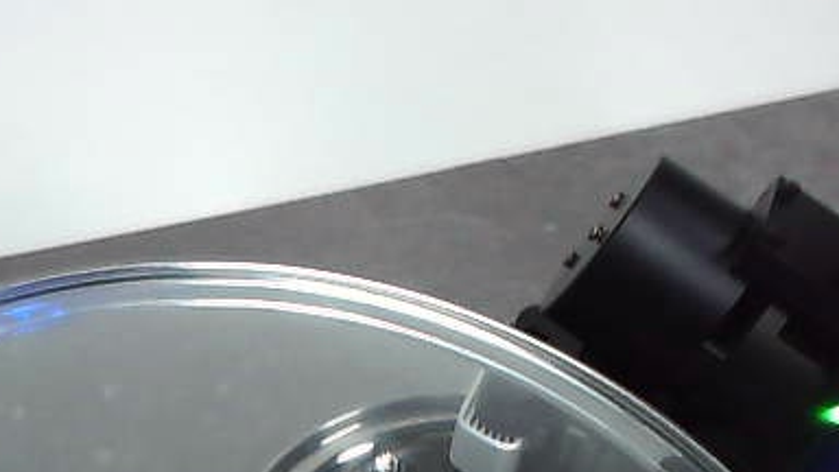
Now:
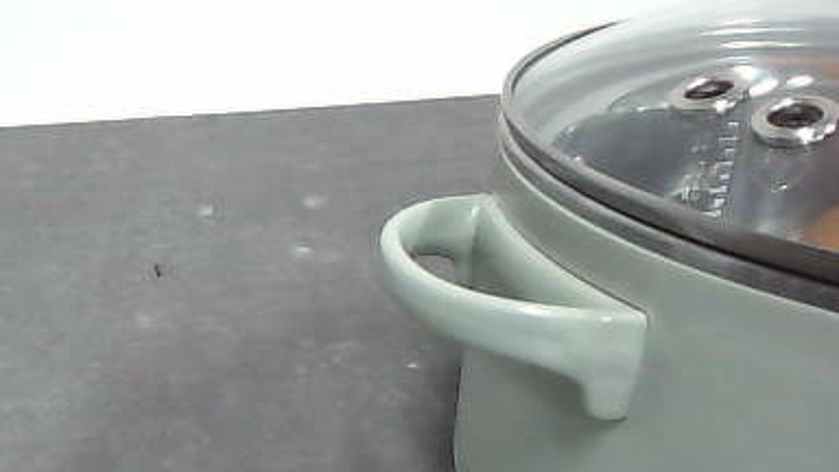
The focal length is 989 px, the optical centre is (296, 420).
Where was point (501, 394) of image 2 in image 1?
out of view
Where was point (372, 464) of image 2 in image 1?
out of view
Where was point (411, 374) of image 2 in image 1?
out of view
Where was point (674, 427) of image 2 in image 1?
out of view
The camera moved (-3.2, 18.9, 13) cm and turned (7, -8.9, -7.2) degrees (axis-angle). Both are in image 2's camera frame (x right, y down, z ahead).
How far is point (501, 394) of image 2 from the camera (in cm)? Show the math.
In image 1: out of view, so can't triangulate
Depth ≈ 25.4 cm
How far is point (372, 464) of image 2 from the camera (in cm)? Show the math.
In image 1: out of view, so can't triangulate
Depth ≈ 36.6 cm
